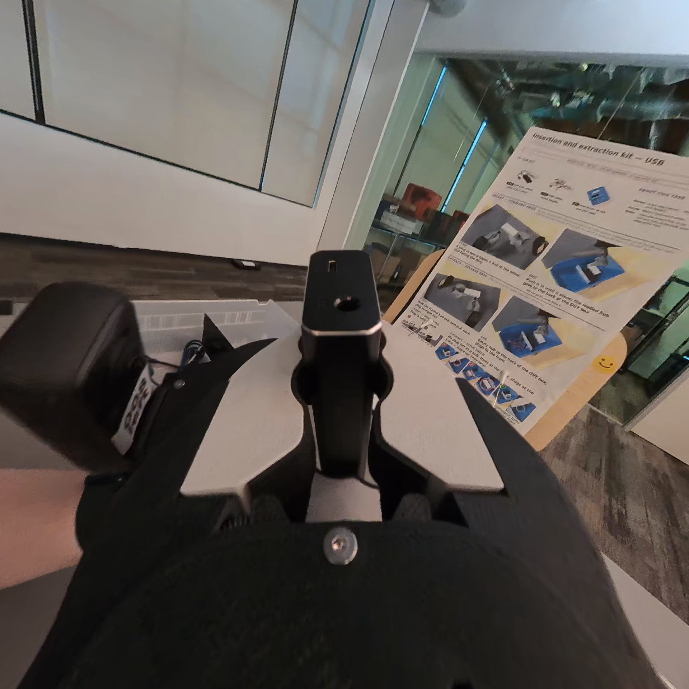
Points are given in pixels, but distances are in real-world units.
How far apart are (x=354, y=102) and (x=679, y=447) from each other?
4726 mm

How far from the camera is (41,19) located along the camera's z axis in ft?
5.310

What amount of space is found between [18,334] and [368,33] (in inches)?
155.03

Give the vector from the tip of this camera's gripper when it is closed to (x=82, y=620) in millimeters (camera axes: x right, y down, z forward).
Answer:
(-40, 50, -100)

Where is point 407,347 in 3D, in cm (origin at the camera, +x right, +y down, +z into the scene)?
(2.4, 0.1, 10.9)

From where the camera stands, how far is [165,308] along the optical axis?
49.4 centimetres

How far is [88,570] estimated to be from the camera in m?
0.051

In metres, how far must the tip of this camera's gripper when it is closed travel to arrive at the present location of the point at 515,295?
0.430

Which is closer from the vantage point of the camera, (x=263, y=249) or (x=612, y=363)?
(x=612, y=363)

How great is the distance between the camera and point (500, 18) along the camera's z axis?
2280mm

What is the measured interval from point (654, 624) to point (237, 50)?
3481 mm

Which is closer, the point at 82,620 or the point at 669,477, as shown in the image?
the point at 82,620

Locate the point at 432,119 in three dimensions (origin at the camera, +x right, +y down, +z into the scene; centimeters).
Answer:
(119.2, -303.1, 389.7)

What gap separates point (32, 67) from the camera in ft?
5.508

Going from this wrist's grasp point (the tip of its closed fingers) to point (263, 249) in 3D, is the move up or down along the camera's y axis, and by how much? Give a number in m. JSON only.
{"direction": "up", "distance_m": 1.054}

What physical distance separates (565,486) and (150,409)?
7.915 ft

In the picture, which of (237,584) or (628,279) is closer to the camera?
(237,584)

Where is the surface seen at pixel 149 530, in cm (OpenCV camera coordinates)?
(-3.8, 3.6, 5.6)

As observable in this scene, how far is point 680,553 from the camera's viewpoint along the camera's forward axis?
65.63 inches

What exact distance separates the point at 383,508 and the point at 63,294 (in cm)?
14.4

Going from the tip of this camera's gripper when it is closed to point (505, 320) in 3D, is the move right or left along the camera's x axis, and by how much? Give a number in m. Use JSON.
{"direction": "right", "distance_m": 0.262}

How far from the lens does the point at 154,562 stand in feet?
0.168

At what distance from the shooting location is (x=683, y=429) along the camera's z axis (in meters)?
2.782

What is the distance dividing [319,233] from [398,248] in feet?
3.657

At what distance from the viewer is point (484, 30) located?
7.765 feet

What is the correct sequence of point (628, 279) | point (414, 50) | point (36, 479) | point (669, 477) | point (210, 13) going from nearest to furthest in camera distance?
point (36, 479)
point (628, 279)
point (210, 13)
point (669, 477)
point (414, 50)

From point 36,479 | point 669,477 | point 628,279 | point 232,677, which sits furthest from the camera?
point 669,477
